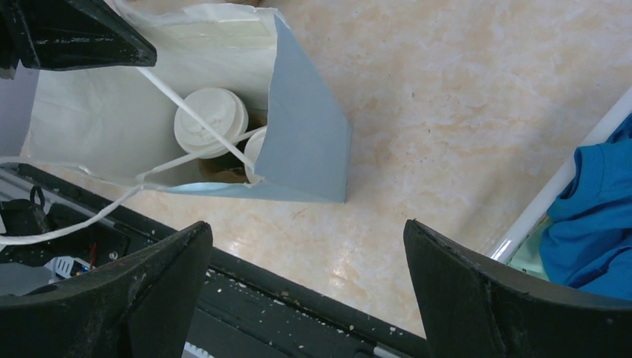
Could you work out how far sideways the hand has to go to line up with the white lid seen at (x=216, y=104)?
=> Left 11.2 cm.
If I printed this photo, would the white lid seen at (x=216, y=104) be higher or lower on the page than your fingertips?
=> Higher.
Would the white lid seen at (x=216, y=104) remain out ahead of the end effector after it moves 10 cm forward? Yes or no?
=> Yes.
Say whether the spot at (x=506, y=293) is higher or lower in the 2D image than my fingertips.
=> Lower.
